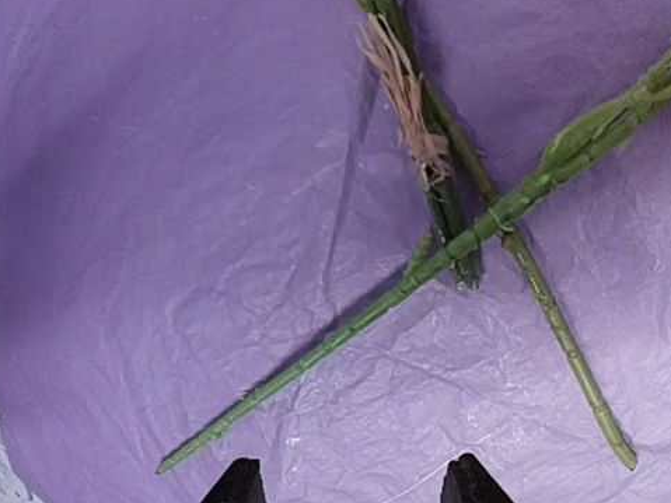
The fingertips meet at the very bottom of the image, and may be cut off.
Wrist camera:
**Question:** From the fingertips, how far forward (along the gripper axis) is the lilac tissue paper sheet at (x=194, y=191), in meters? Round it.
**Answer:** 0.10

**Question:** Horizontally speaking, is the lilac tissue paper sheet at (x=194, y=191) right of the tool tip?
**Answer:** No

